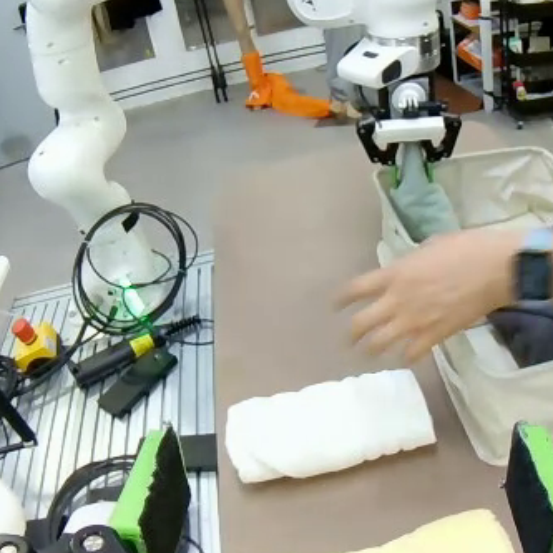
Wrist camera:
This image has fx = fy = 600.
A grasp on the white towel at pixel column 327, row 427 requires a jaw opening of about 10 cm.
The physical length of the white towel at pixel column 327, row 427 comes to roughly 21 cm.
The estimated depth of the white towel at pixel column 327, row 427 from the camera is 60 cm.
